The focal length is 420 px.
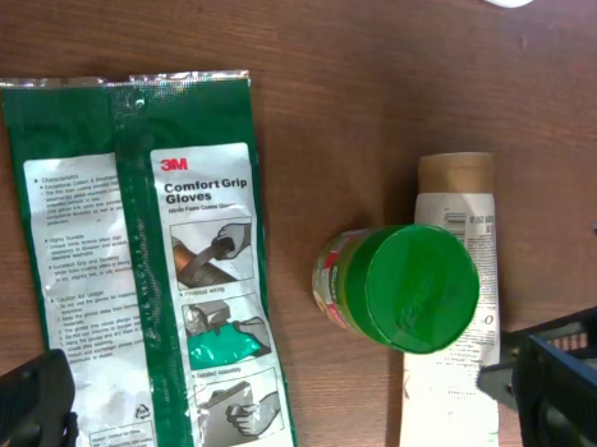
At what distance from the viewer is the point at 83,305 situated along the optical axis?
23.0cm

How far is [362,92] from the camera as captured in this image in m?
0.304

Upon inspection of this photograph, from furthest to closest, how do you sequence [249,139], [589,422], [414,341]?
1. [249,139]
2. [414,341]
3. [589,422]

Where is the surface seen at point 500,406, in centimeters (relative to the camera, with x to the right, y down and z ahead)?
(15.3, 13.9, 31.8)

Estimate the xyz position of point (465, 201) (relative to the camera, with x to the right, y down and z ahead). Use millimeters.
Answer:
(107, -14, 270)

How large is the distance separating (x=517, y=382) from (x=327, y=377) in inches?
7.92

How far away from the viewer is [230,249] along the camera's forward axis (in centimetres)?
25.0

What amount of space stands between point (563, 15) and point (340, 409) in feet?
1.232

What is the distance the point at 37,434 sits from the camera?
8.2 centimetres

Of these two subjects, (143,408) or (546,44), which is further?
(546,44)

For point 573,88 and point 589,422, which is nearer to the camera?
point 589,422

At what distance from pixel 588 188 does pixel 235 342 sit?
32.1 cm

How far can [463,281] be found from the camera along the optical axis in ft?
0.710

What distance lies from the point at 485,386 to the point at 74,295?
0.249 meters

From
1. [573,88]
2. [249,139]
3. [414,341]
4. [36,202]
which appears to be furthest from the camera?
[573,88]

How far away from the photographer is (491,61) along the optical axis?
0.339 m

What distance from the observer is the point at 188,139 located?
0.826 ft

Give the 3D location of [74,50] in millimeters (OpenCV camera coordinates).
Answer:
(-139, -107, 251)

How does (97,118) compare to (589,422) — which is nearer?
(589,422)

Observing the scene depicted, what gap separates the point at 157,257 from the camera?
0.787ft

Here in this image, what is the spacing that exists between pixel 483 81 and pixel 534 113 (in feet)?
0.176

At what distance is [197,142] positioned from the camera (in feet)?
0.831

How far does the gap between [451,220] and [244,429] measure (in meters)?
0.183
